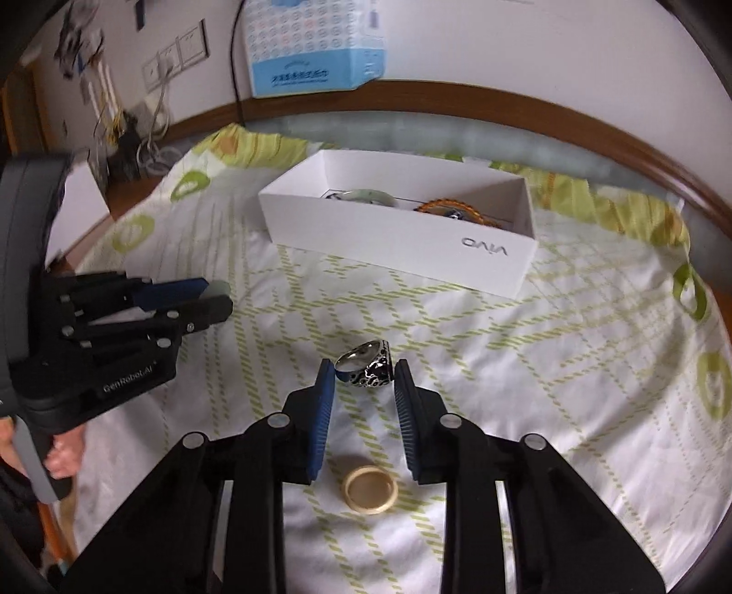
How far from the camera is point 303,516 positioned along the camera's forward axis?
9.1 cm

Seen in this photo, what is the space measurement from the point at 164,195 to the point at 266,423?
0.391m

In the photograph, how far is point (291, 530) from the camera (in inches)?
3.38

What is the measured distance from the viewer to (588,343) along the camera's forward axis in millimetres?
130

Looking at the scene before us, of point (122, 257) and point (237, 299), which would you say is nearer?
point (237, 299)

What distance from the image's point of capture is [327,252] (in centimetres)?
20.1

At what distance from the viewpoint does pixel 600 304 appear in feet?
0.483

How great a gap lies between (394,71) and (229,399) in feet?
1.231

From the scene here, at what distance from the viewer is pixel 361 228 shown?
0.171 meters

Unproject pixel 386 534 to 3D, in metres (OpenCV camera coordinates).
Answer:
(0.009, 0.095, 0.084)

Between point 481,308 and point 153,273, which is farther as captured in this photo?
point 153,273

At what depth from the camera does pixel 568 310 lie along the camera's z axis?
14.8 cm

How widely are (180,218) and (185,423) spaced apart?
0.249 metres

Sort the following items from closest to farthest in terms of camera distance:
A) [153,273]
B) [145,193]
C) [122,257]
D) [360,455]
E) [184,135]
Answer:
[360,455], [153,273], [122,257], [184,135], [145,193]

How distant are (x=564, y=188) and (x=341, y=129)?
29.5cm

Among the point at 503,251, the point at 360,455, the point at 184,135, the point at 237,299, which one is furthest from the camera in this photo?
the point at 184,135

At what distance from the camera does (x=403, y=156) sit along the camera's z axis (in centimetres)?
21.4

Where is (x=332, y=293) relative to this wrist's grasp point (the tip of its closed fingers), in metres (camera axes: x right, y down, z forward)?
(-0.021, -0.041, 0.047)

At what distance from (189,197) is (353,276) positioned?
280 mm

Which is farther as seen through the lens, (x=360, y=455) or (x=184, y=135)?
(x=184, y=135)

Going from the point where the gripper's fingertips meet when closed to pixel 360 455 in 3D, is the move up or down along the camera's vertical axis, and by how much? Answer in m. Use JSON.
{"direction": "down", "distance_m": 0.032}

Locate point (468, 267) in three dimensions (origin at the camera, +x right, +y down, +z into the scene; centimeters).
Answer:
(6.2, -1.9, 15.7)

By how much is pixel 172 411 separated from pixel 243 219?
19.3 cm

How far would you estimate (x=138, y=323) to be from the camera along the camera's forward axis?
0.105 metres

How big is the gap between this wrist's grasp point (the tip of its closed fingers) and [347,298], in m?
0.057

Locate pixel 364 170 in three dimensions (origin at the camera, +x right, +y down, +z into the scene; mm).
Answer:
(1, -118, 237)

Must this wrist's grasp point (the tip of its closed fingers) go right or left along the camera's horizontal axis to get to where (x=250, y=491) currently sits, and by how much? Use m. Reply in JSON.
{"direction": "left", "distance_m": 0.026}
